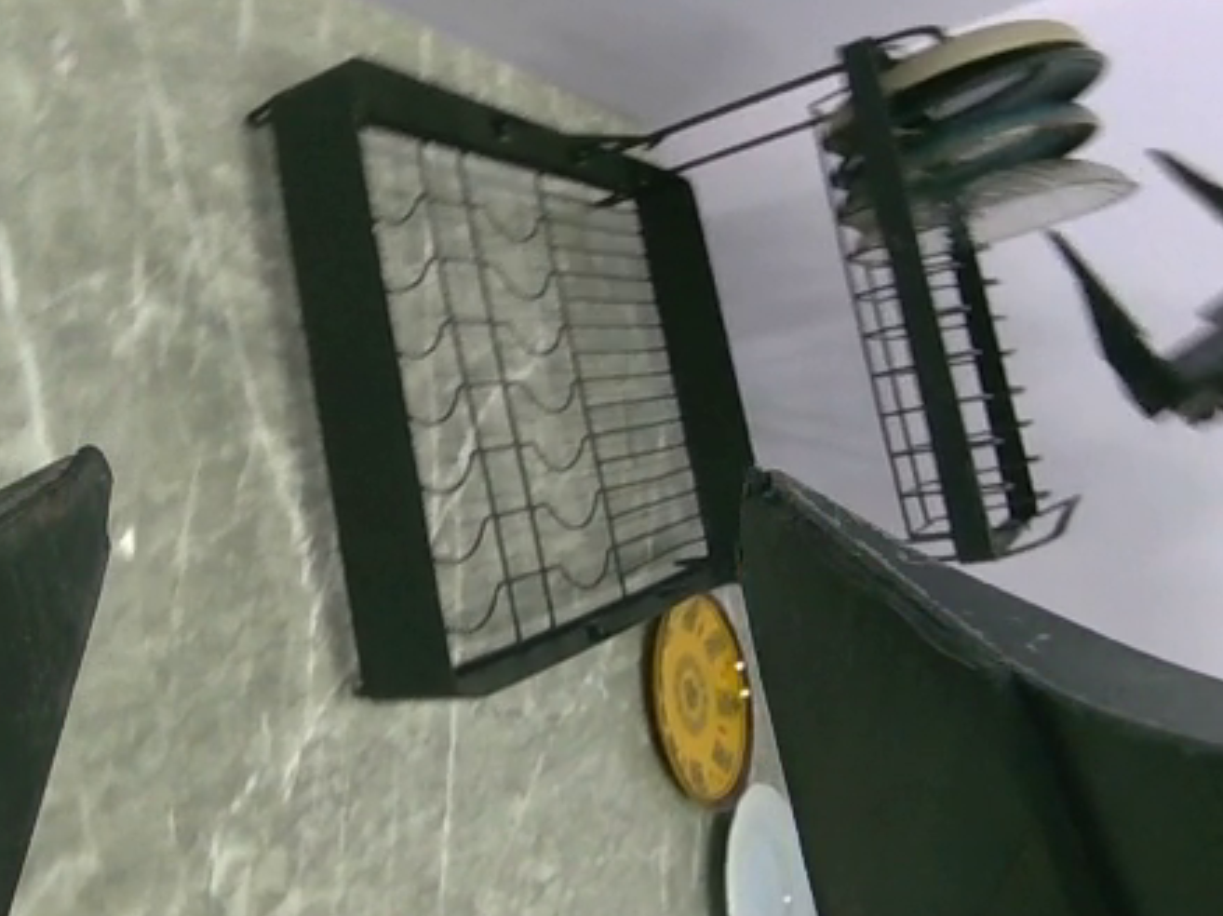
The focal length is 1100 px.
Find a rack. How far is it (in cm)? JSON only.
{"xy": [534, 434], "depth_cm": 64.3}
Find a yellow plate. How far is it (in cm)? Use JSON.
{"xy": [702, 713], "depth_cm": 76.8}
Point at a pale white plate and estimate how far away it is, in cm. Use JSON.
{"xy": [769, 906], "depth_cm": 77.7}
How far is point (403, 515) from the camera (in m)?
0.458
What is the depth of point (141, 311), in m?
0.446
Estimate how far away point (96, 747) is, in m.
0.385
